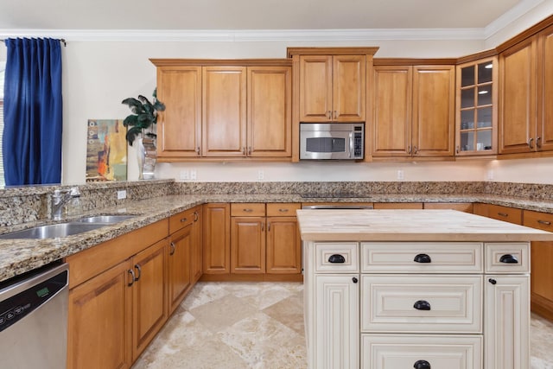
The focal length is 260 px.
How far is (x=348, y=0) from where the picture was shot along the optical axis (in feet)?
9.04

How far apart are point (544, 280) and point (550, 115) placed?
141 cm

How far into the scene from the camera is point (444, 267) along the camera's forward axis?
1.24 metres

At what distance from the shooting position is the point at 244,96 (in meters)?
3.09

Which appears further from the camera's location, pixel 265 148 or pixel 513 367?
pixel 265 148

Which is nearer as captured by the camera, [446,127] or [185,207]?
[185,207]

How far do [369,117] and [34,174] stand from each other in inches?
163

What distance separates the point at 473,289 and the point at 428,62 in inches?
110

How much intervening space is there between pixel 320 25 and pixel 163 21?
1902mm

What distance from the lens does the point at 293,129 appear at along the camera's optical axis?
3.07m

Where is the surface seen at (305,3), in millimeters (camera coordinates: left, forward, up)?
(-309, 2814, 1929)

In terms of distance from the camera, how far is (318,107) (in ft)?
9.98

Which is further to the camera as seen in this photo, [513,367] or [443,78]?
[443,78]

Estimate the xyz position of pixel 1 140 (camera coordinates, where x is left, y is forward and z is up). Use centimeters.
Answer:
(357, 341, 57)

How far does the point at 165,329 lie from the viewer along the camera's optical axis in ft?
6.59

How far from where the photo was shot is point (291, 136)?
3.10m

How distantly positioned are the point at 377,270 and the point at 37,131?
4172 millimetres

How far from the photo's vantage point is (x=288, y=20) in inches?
123

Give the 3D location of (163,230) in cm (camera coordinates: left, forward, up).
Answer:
(81, 190, -33)

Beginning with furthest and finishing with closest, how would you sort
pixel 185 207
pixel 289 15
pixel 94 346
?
pixel 289 15, pixel 185 207, pixel 94 346

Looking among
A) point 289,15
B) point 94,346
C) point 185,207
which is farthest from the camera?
point 289,15

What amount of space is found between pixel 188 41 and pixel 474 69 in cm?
348

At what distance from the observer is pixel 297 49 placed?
2971 millimetres
